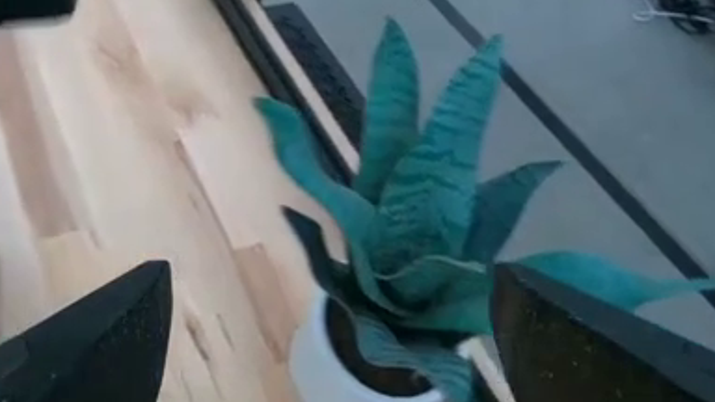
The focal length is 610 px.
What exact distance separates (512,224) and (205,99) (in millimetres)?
302

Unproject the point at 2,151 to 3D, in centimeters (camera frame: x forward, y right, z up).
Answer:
(42.9, -27.3, 3.8)

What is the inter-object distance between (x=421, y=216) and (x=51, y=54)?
0.372 m

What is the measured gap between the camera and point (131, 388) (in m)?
0.082

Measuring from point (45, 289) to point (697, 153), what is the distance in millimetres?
2125

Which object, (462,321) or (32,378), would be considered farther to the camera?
(462,321)

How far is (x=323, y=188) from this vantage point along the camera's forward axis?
25.8 cm

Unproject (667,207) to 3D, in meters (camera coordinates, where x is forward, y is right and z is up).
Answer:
(1.873, 0.891, -0.017)

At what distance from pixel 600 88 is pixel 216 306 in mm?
1995

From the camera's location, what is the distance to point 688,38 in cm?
247.5

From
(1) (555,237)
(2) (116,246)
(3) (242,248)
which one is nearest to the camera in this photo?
(2) (116,246)

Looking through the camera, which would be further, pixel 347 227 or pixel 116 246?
pixel 116 246

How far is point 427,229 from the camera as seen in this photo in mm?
331

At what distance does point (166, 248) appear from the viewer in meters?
0.427

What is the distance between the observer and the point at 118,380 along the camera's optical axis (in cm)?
7.7

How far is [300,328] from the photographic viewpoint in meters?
0.396

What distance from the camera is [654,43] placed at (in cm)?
238.7

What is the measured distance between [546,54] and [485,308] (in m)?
2.030

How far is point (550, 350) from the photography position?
0.294 feet

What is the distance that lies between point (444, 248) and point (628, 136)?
1.878 m

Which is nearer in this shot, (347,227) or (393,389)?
(347,227)

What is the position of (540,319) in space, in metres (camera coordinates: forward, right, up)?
(0.092, 0.026, -0.017)

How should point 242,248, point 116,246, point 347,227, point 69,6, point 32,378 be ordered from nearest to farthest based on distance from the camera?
point 32,378 → point 69,6 → point 347,227 → point 116,246 → point 242,248
